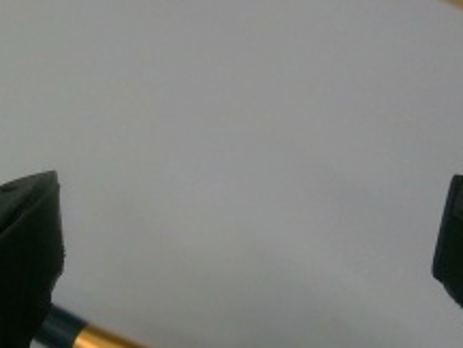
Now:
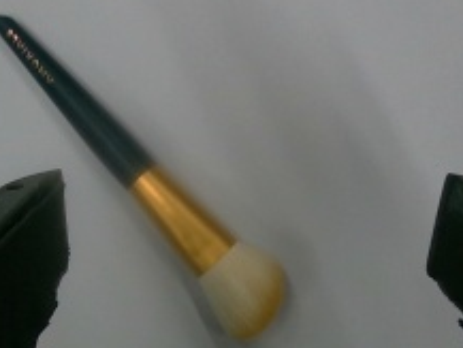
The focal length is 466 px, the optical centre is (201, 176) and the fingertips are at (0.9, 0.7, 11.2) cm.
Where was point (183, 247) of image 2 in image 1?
out of view
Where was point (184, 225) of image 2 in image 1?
out of view
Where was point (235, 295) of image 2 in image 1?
out of view
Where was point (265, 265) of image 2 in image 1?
out of view
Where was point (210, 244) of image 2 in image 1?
out of view
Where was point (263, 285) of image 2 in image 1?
out of view
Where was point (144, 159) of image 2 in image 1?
[75, 321]
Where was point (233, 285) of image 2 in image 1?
out of view
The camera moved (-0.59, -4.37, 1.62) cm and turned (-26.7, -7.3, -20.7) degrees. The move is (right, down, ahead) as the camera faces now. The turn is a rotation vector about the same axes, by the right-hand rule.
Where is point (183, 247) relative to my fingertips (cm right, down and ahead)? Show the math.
In image 1: out of view, so can't triangulate
Depth by eye ~ 18.6 cm
Right of the camera = (x - centre x) * depth / focal length = (183 - 201) * 18.6 / 466 = -0.7 cm
Down from the camera = (y - centre y) * depth / focal length = (247 - 176) * 18.6 / 466 = 2.8 cm
From the fingertips = (right, down, depth) - fingertips = (-0.7, 2.8, 18.6) - (0.9, 0.7, 11.2) = (-1.6, 2.1, 7.4) cm
Is that point where the fingertips would close? no
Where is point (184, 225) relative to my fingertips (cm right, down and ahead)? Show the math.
In image 1: out of view, so can't triangulate
Depth by eye ~ 18.6 cm
Right of the camera = (x - centre x) * depth / focal length = (184 - 201) * 18.6 / 466 = -0.7 cm
Down from the camera = (y - centre y) * depth / focal length = (225 - 176) * 18.6 / 466 = 2.0 cm
From the fingertips = (right, down, depth) - fingertips = (-0.7, 2.0, 18.6) - (0.9, 0.7, 11.2) = (-1.6, 1.3, 7.4) cm
Is that point where the fingertips would close? no
